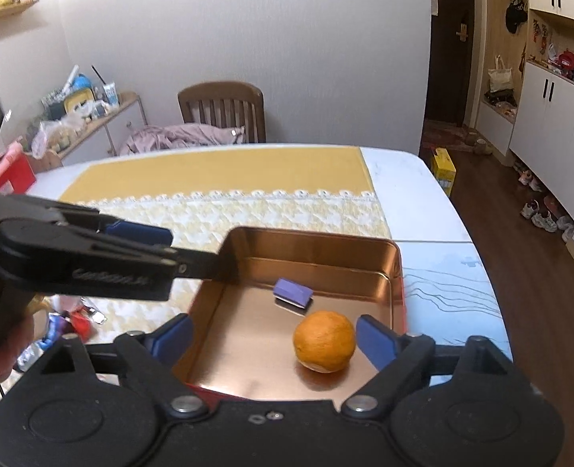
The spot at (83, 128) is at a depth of 33.1 inches.
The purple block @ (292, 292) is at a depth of 11.7 inches.
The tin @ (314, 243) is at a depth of 12.4 inches.
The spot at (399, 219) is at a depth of 16.3 inches.
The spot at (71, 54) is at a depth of 37.5 inches.
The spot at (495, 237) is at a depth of 54.5 inches.
